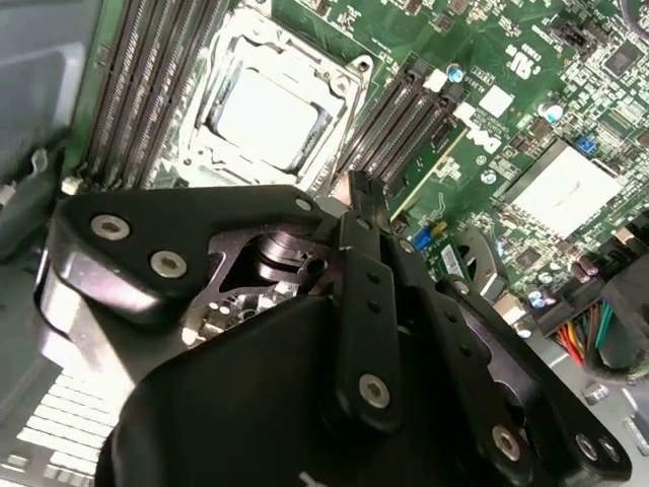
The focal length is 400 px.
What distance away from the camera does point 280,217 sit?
0.347ft

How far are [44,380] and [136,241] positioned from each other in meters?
0.195

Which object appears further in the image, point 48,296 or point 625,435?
point 625,435

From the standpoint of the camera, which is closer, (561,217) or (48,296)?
(48,296)

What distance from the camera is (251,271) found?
0.110 m

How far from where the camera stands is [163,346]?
0.071 meters

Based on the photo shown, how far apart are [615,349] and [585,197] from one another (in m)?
0.091

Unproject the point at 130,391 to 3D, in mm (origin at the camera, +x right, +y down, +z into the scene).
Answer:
(-30, 24, 63)

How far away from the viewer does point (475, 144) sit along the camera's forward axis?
217 millimetres

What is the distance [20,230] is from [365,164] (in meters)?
0.198

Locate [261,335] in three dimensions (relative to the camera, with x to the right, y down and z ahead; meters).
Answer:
(-0.011, 0.017, 0.075)

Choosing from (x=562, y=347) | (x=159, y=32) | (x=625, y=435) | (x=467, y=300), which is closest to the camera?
(x=467, y=300)

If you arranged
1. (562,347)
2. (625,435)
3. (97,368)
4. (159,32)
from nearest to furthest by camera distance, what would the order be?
1. (97,368)
2. (159,32)
3. (625,435)
4. (562,347)

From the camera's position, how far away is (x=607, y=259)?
9.85 inches

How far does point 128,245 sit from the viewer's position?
7.2 cm

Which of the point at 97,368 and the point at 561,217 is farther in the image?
the point at 561,217

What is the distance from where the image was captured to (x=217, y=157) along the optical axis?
0.221 meters

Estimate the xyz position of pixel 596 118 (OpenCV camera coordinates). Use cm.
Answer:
(14.3, -6.5, 20.7)

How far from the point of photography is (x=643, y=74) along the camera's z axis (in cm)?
19.5

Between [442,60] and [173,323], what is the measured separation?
18.1cm

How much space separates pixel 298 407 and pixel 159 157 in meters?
0.198

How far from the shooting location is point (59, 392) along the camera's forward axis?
0.215m

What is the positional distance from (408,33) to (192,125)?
118 millimetres
